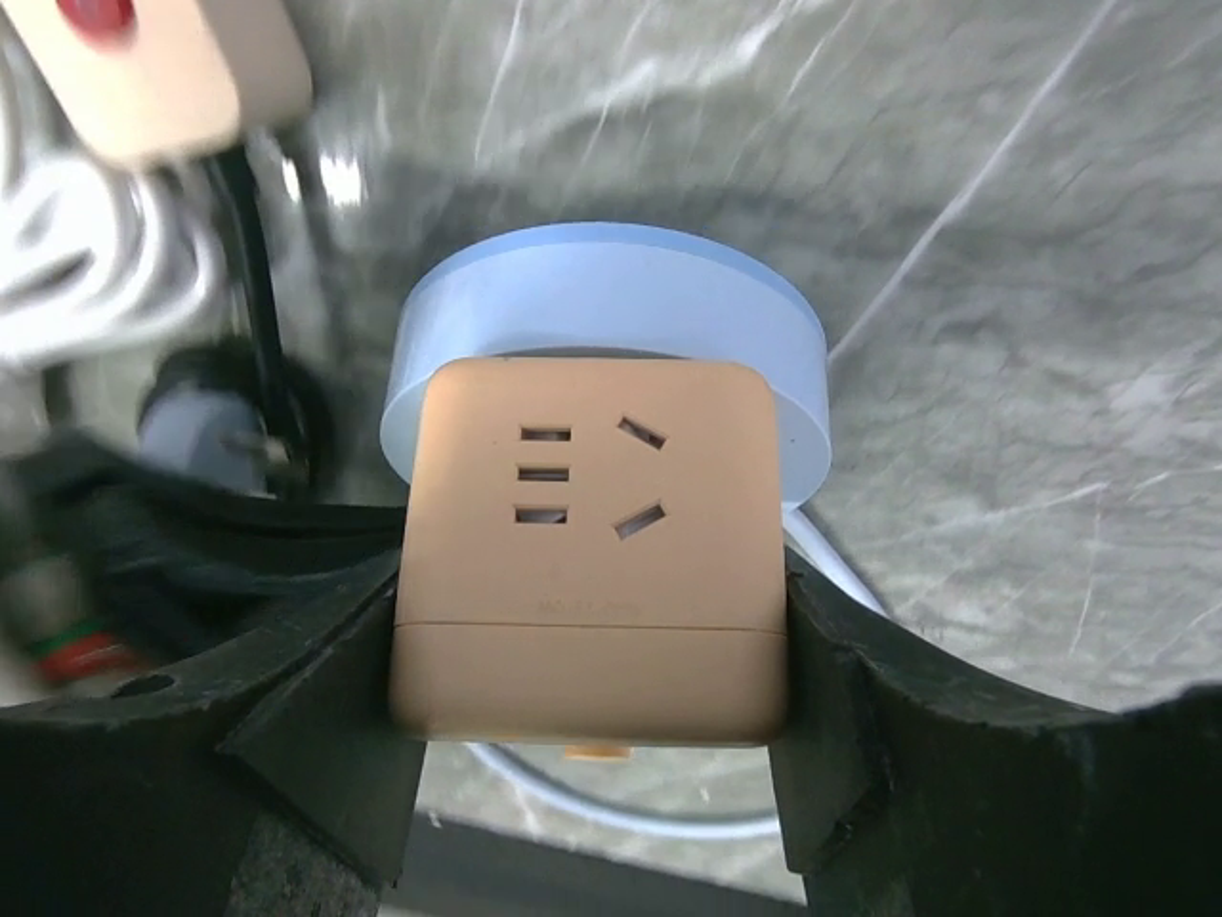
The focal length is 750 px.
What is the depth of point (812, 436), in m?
0.15
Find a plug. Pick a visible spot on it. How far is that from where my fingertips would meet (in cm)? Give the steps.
Where the fingertips would meet: at (598, 548), depth ≈ 14.9 cm
Plug: at (592, 587), depth ≈ 10.2 cm
Forward = object depth - fingertip depth = 10.2 - 14.9 = -4.7 cm
Right of the fingertips ≈ 0.1 cm
Down from the fingertips ≈ 0.0 cm
Straight-line distance = √(forward² + right² + down²) = √((-4.7)² + 0.1² + 0.0²) = 4.7 cm
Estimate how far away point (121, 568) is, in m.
0.14
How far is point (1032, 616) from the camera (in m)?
0.23
